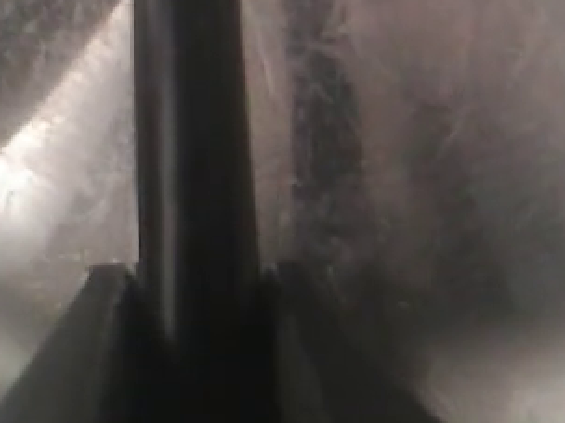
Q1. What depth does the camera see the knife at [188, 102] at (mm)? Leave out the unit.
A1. 108

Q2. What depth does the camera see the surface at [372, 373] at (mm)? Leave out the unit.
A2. 97

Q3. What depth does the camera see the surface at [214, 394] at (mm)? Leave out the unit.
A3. 105

